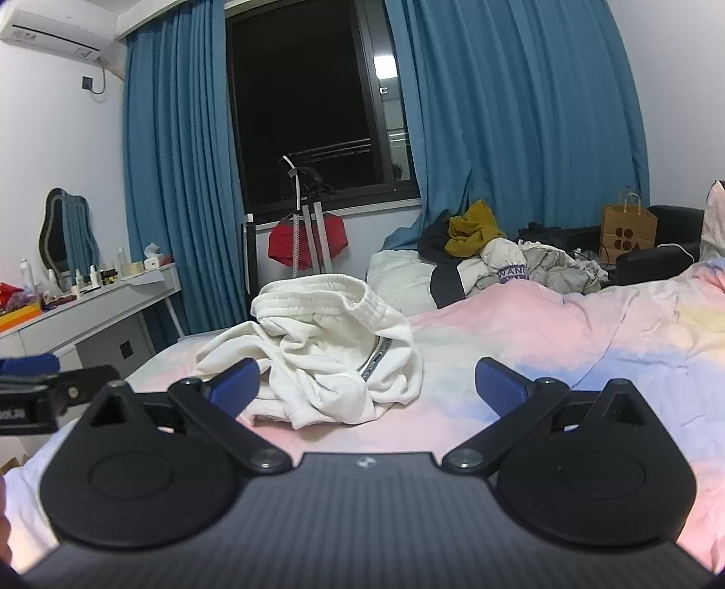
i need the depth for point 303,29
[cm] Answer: 167.2 centimetres
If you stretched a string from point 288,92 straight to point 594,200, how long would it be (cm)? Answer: 189.2 centimetres
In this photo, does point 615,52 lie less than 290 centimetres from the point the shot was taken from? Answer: Yes
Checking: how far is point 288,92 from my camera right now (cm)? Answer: 178.4 centimetres
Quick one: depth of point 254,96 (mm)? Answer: 1795 millimetres
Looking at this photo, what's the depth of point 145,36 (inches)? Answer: 61.1 inches
